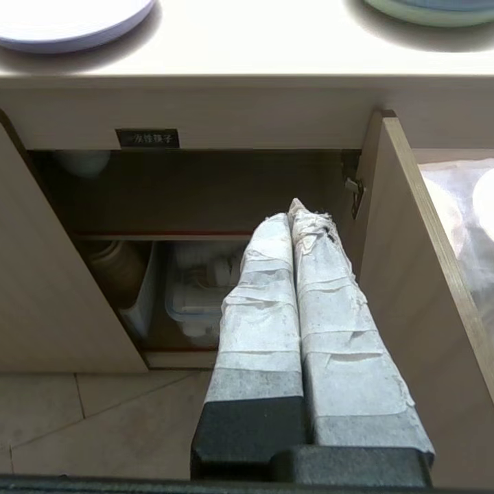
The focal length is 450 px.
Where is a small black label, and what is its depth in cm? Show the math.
Pixel: (135, 138)
Edge pixels: (118, 138), (178, 138)
Apparent size = 178 − 118 = 60 px
Real size ≈ 6.5 cm
Depth = focal length × real size ÷ apparent size = 450 × 6.5 ÷ 60 = 48.8 cm
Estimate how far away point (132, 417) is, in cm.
108.3
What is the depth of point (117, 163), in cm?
88.6
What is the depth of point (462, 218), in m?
0.824
